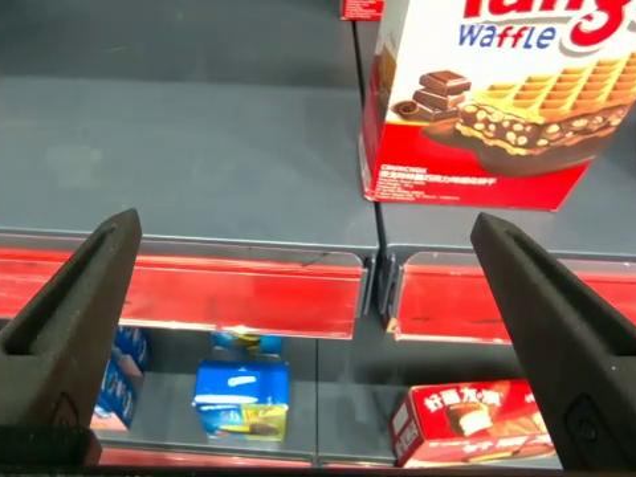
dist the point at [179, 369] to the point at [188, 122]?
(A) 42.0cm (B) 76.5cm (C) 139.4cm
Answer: (A) 42.0cm
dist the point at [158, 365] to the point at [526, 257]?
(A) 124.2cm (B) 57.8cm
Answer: (B) 57.8cm
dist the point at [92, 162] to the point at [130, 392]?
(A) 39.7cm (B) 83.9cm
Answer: (A) 39.7cm
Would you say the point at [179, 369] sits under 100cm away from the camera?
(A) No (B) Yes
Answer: (B) Yes
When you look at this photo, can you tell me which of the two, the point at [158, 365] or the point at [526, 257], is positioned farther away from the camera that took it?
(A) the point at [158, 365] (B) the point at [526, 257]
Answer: (A) the point at [158, 365]
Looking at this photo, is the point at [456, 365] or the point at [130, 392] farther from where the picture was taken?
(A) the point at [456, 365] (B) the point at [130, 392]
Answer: (A) the point at [456, 365]
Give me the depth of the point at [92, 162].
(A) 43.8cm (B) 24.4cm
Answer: (B) 24.4cm
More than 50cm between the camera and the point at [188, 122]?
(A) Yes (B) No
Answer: (B) No
